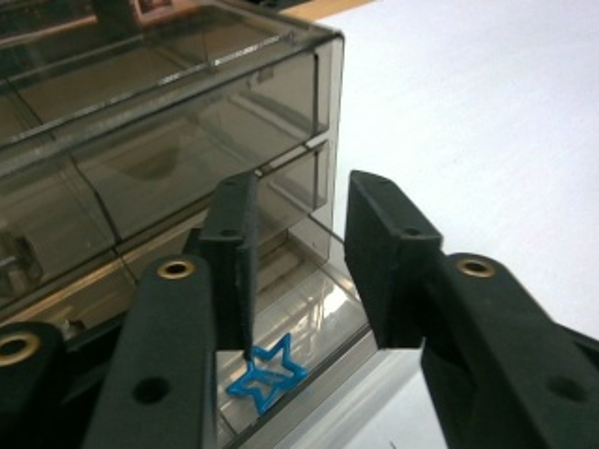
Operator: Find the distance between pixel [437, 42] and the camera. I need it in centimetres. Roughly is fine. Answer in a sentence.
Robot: Pixel [437, 42] lies at roughly 37 cm from the camera.
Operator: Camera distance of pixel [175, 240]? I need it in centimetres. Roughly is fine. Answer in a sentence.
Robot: In this image, the depth of pixel [175, 240] is roughly 11 cm.
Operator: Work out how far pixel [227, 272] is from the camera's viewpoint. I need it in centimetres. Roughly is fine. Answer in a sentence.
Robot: Pixel [227, 272] sits 7 cm from the camera.
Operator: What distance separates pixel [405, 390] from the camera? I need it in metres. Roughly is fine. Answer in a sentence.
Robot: The depth of pixel [405, 390] is 0.15 m.
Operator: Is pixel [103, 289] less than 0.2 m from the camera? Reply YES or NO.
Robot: YES
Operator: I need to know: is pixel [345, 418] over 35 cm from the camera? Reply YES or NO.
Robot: NO
